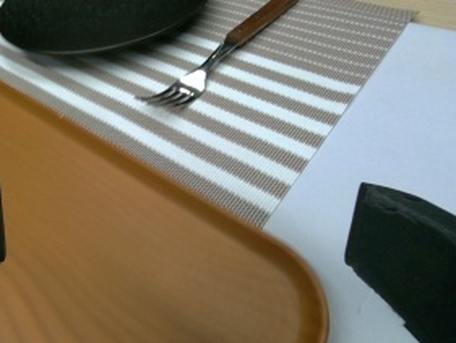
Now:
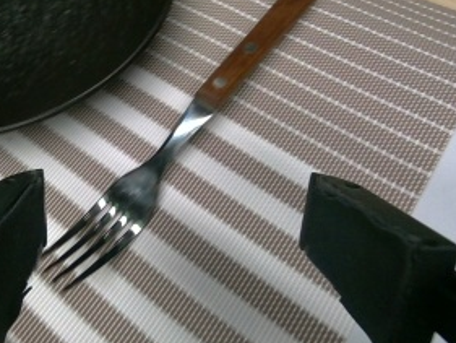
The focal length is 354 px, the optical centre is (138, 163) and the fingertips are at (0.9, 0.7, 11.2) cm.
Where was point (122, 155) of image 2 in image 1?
[179, 69]
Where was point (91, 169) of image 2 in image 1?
[160, 76]
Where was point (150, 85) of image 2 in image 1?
[194, 40]
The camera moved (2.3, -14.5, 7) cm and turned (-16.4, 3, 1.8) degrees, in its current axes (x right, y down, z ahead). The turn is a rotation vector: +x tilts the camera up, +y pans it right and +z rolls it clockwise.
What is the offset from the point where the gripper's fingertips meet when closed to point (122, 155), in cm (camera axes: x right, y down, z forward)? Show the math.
Same point in image 1: (179, 69)
Lens distortion: small
Without the rotation = (179, 69) rotated by (16.4, -3, -1.8) degrees = (159, -52)
Parallax in y = -52 − 155 = -207 px
Pixels from centre = -52 − 163 = -215 px
Depth = (focal length × move down − pixels from centre × move ahead) / parallax = (354 × (-14.5) − (-215) × 7) / (-207) = (-5133 − (-1505)) / (-207) = -3628 / (-207) = 17.5 cm
Right of the camera = (x − centre x) × depth / focal length = (122 − 138) × 17.5 / 354 = -0.8 cm
Down from the camera = (y − centre y) × depth / focal length = (155 − 163) × 17.5 / 354 = -0.4 cm
From the fingertips = (right, down, depth) − fingertips = (-0.8, -0.4, 17.5) − (0.9, 0.7, 11.2) = (-1.7, -1.1, 6.3) cm
Would closing now pinch that exact spot? no
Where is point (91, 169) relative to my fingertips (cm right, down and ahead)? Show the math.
Same point in image 1: (160, 76)
Lens distortion: small
Without the rotation = (160, 76) rotated by (16.4, -3, -1.8) degrees = (138, -43)
Parallax in y = -43 − 169 = -212 px
Pixels from centre = -43 − 163 = -206 px
Depth = (focal length × move down − pixels from centre × move ahead) / parallax = (354 × (-14.5) − (-206) × 7) / (-212) = (-5133 − (-1442)) / (-212) = -3691 / (-212) = 17.4 cm
Right of the camera = (x − centre x) × depth / focal length = (91 − 138) × 17.4 / 354 = -2.3 cm
Down from the camera = (y − centre y) × depth / focal length = (169 − 163) × 17.4 / 354 = 0.3 cm
From the fingertips = (right, down, depth) − fingertips = (-2.3, 0.3, 17.4) − (0.9, 0.7, 11.2) = (-3.2, -0.4, 6.2) cm
Would closing now pinch that exact spot? no
